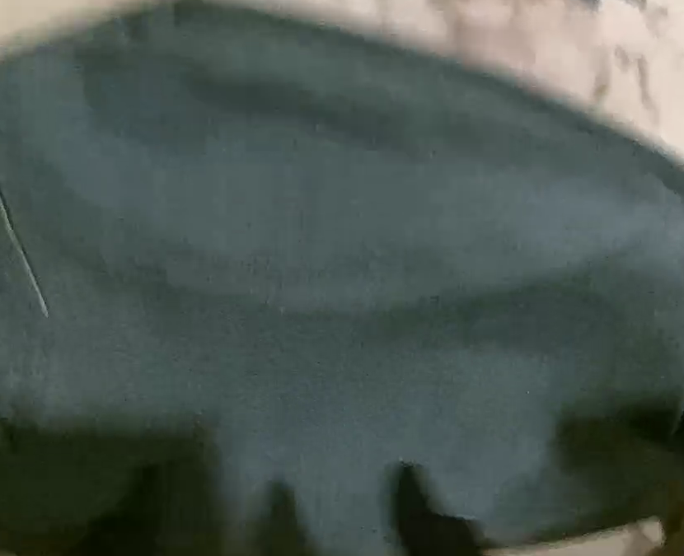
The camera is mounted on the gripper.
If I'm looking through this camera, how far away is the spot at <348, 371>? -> 23.8 centimeters
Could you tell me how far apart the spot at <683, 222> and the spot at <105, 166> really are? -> 30.4 centimeters
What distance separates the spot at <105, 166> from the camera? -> 22.0 centimeters
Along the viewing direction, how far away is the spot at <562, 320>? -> 24.4 centimeters
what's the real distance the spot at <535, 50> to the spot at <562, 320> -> 14.8 centimeters
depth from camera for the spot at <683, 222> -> 23.4 centimeters
